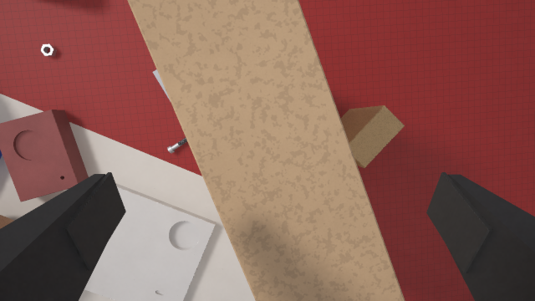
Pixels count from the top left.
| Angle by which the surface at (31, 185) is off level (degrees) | 0 |
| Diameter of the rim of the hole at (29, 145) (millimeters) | 36 |
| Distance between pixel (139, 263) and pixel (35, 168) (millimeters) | 169 |
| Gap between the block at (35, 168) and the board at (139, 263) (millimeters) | 19 |
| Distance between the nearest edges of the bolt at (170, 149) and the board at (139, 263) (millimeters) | 64 |
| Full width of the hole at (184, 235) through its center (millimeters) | 40 |
